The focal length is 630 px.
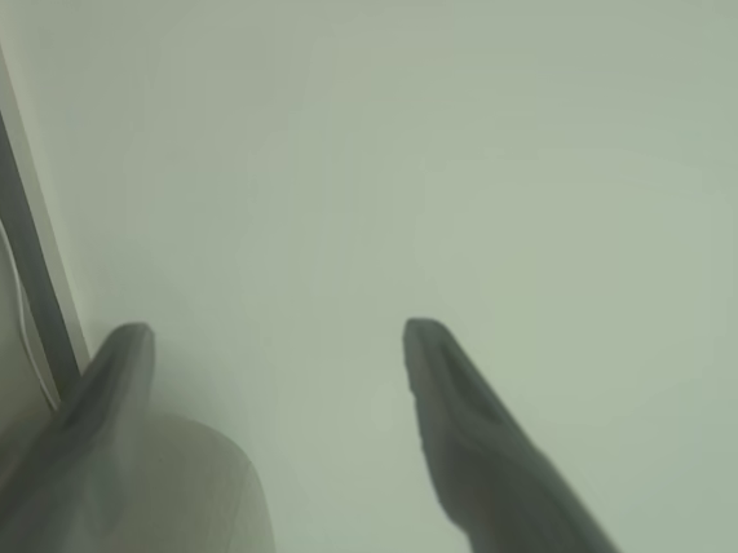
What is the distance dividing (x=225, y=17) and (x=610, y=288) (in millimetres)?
492

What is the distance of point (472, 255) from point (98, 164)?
1.427 feet

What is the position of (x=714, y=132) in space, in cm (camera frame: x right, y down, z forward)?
(31.6, -13.2, 61.5)

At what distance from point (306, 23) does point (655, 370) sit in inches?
21.58

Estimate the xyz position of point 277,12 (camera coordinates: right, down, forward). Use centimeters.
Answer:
(-8.6, -25.0, 59.2)

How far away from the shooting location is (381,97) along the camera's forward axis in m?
0.628

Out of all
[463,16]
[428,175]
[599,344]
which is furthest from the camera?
[599,344]

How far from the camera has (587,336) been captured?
2.473ft

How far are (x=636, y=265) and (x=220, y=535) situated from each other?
1.700 ft

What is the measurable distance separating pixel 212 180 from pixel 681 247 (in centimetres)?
49.8

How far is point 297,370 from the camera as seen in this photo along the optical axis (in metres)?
0.832

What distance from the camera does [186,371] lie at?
0.856 metres

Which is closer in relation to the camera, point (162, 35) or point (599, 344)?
point (162, 35)

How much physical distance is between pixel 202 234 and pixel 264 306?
0.121 m

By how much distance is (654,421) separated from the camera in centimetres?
80.6

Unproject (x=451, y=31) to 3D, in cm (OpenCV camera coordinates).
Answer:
(7.5, -22.4, 59.1)

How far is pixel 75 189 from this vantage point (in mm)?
714

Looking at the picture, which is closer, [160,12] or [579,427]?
[160,12]

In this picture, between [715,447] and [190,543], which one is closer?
[190,543]

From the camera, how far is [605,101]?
611mm

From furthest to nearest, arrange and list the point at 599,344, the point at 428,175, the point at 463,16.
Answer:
the point at 599,344, the point at 428,175, the point at 463,16

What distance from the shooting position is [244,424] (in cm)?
90.0

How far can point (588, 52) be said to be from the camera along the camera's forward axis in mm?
589
